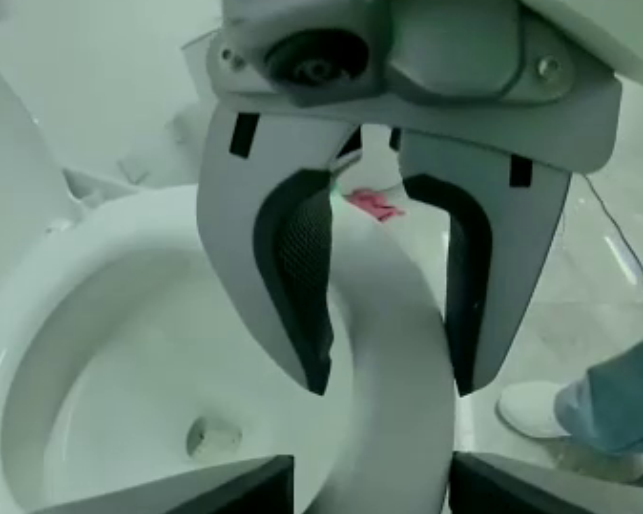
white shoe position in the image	(x=544, y=407)
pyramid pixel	no pyramid in view
